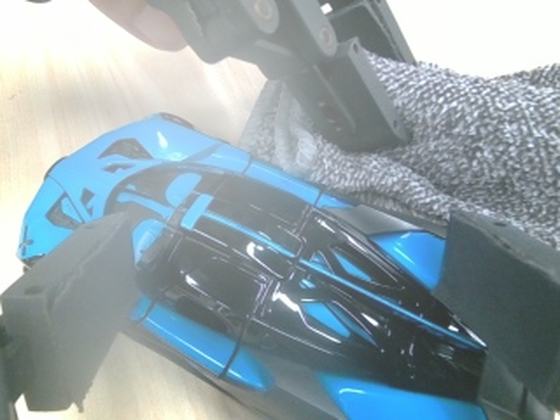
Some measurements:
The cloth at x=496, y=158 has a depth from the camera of 12 centimeters.
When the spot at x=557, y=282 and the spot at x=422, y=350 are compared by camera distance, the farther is the spot at x=422, y=350.
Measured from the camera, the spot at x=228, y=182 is 11 centimeters away.
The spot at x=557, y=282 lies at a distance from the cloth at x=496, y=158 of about 7 centimeters.
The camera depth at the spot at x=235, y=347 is 9 centimeters.
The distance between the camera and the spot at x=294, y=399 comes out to 9 centimeters.
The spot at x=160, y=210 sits 10 centimeters from the camera.
